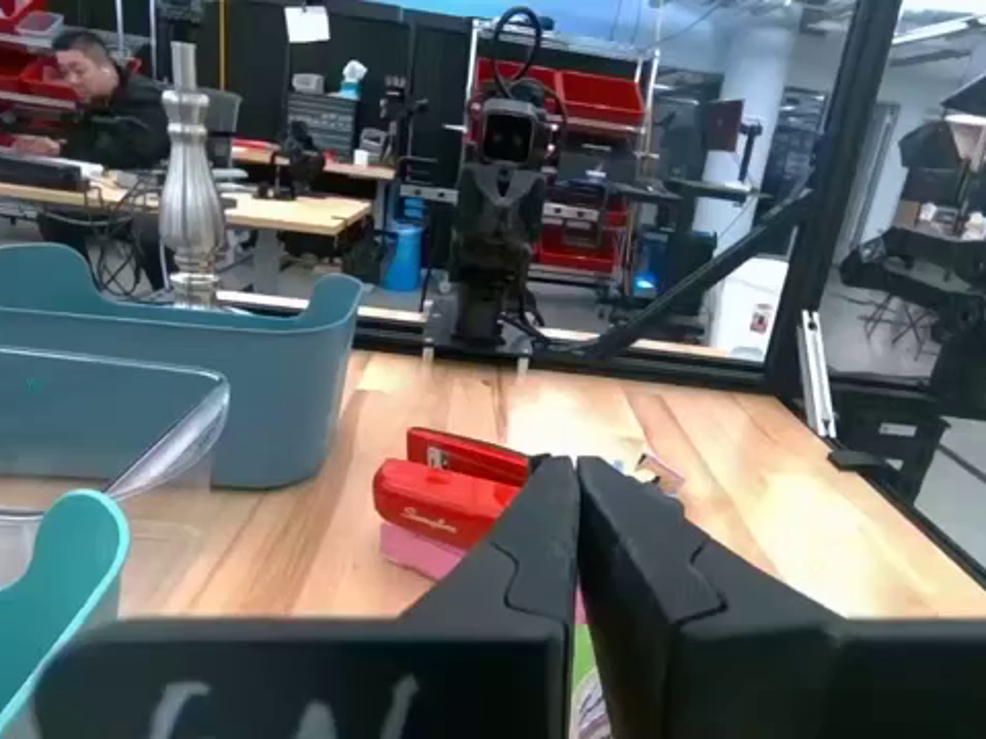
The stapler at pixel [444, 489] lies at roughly 36 centimetres from the camera.
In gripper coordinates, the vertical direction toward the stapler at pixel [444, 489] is down.
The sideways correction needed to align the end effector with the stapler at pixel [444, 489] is 5 centimetres to the left.
